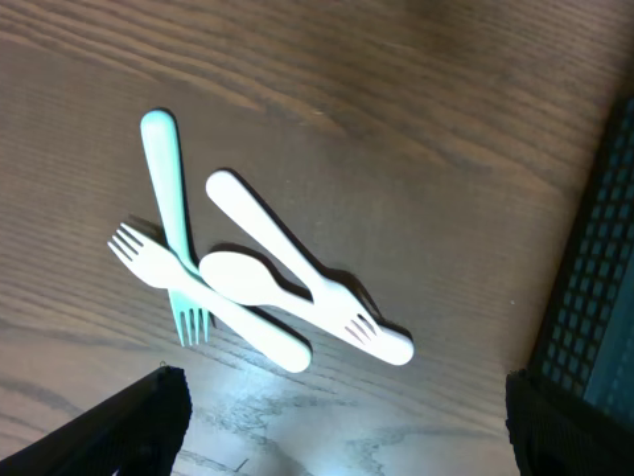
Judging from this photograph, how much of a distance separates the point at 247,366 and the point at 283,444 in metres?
0.064

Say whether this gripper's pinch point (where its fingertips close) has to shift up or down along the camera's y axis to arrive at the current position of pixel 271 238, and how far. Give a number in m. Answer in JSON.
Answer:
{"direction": "up", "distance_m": 0.033}

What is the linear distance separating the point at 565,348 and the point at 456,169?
13.7 centimetres

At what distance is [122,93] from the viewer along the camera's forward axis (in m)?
0.303

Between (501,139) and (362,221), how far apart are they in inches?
4.51

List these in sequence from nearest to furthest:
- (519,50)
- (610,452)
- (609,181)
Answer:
(610,452), (609,181), (519,50)

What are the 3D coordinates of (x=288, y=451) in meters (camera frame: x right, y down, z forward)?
(-0.020, 0.156, 0.314)

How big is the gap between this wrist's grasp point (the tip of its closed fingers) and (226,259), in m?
0.213

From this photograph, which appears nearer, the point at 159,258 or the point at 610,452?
the point at 610,452

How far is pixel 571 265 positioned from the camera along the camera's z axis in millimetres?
285

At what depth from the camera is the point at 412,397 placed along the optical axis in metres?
0.309

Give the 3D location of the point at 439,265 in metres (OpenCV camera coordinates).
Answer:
(0.088, 0.019, 0.303)

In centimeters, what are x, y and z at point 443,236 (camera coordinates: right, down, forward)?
(9.0, -0.1, 30.2)

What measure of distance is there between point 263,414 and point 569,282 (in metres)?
0.234

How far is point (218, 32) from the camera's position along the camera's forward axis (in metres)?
0.298

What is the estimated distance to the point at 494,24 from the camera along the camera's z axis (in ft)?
0.959

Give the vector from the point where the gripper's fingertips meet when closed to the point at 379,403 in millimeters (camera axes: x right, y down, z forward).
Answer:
(41, 87, 215)

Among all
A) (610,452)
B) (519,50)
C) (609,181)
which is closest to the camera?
(610,452)

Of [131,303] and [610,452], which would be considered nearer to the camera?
[610,452]

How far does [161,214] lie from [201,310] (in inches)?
2.81

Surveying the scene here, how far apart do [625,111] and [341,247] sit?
211 millimetres

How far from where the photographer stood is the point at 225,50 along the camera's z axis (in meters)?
0.299

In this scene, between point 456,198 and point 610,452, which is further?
point 456,198

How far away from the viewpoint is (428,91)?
0.296m

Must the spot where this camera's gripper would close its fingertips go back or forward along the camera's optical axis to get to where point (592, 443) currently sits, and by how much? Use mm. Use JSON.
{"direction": "back", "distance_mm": 32}

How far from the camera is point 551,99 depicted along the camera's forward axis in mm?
294

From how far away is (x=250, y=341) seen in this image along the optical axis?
30.3 centimetres
